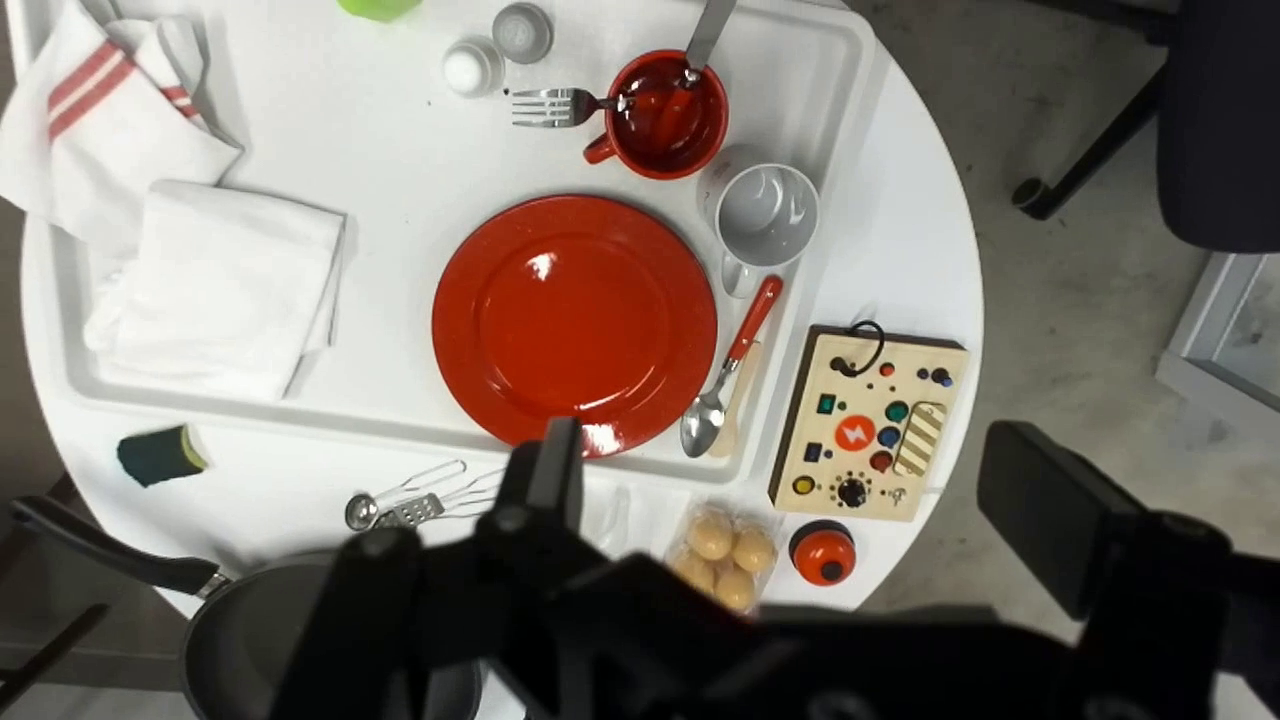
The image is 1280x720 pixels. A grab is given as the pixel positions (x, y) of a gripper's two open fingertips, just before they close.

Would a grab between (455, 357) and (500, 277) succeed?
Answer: No

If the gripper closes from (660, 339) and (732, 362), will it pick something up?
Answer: No

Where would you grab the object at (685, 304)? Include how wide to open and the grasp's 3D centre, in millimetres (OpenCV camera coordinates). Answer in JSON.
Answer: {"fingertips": [[426, 312], [527, 323]], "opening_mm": 90, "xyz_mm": [-148, -38, 664]}

